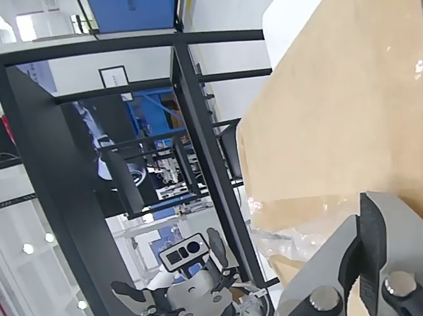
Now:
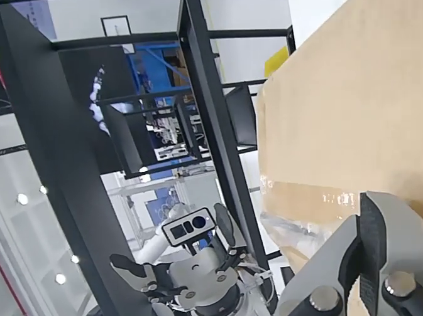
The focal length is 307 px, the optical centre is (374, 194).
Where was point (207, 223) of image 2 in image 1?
[201, 247]
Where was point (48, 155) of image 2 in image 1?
[56, 200]
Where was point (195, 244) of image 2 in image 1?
[190, 268]
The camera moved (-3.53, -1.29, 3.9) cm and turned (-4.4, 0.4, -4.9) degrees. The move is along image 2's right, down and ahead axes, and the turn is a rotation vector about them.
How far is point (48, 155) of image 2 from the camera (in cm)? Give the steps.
Same point in image 1: (56, 200)
Lens distortion: too large to triangulate
Estimated depth ~ 51.7 cm
